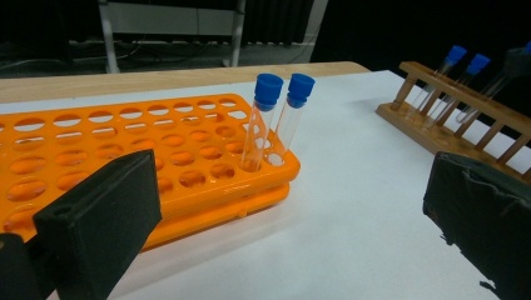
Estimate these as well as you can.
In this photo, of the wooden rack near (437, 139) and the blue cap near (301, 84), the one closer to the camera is the blue cap.
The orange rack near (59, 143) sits 19 cm from the camera.
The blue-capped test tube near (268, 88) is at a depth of 16 cm.
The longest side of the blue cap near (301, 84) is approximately 2 cm.
